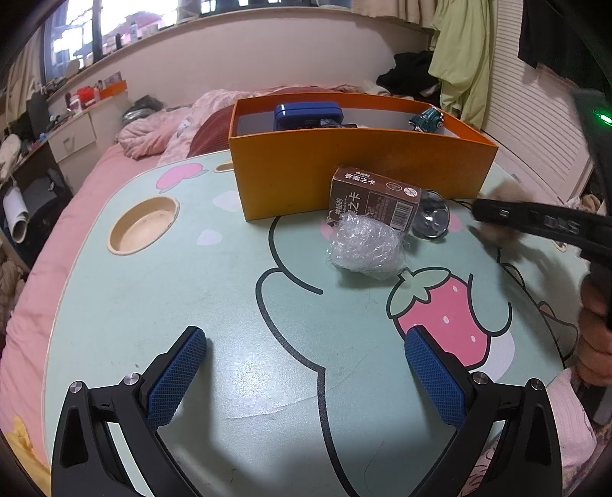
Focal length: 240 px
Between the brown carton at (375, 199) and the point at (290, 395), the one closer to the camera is the point at (290, 395).
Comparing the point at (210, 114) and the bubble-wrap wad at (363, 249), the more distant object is the point at (210, 114).
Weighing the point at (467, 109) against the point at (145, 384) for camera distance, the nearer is the point at (145, 384).
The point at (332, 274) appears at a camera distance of 14 cm.
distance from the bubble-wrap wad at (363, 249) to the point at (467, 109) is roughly 114 cm
